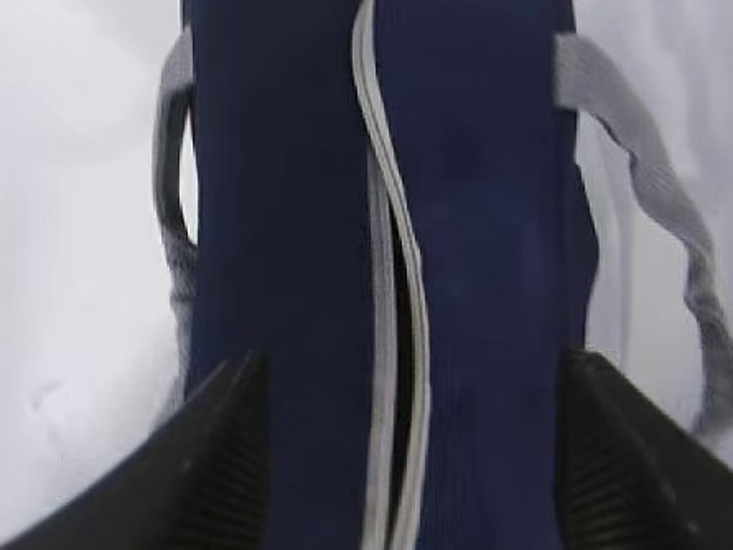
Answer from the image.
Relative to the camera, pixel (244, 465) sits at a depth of 10.7 centimetres.
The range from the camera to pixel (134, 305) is 44.5 centimetres.
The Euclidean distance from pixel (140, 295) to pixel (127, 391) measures 5.1 centimetres.
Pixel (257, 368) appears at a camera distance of 11.4 centimetres.
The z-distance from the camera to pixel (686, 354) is 38.4 centimetres.
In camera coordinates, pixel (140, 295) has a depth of 44.5 centimetres.
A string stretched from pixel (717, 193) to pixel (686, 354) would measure 8.1 centimetres.
